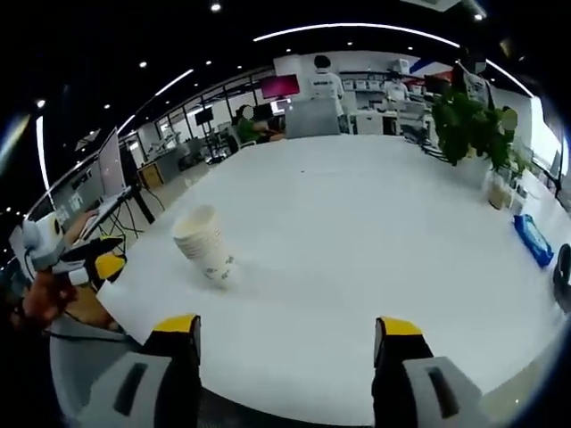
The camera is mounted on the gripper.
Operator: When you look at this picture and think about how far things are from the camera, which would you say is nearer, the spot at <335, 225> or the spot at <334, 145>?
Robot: the spot at <335, 225>
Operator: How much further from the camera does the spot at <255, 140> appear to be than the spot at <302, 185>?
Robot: 66.8 in
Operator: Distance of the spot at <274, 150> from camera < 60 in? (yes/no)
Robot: yes
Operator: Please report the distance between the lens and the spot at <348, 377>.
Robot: 5.6 in
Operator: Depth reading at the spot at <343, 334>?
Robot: 7.3 in
